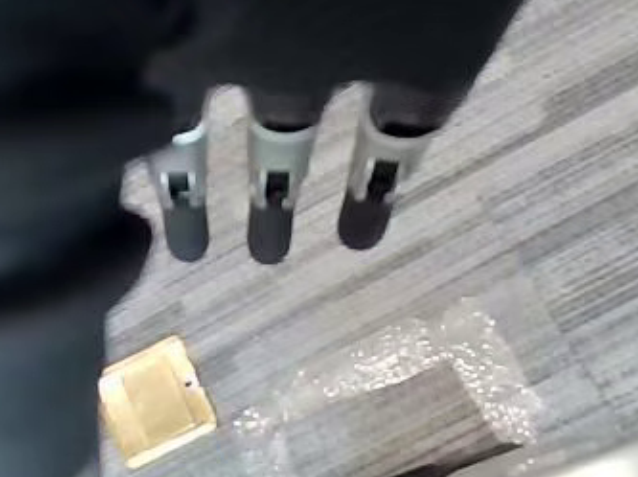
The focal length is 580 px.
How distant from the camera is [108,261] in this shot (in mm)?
101

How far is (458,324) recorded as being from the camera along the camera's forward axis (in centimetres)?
64.1

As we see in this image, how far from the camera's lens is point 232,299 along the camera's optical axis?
665 mm

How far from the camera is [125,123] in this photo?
5.7 cm

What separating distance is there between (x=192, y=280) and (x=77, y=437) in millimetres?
574

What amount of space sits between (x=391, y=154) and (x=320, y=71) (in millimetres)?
64

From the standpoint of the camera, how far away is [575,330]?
631 mm

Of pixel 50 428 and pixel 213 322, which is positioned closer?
pixel 50 428

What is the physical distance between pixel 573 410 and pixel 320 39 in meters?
0.632

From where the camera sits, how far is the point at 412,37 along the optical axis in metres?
0.073

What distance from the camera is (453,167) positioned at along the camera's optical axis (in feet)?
2.255

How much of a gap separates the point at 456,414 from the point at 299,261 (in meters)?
0.240

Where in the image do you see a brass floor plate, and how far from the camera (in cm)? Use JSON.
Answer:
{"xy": [158, 403], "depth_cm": 62.8}

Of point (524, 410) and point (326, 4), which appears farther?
point (524, 410)

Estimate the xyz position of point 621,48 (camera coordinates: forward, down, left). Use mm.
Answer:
(698, -195, -317)

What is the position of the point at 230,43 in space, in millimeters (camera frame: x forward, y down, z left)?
(65, -20, 10)

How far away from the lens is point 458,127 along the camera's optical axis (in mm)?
698

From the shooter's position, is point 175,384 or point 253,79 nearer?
point 253,79
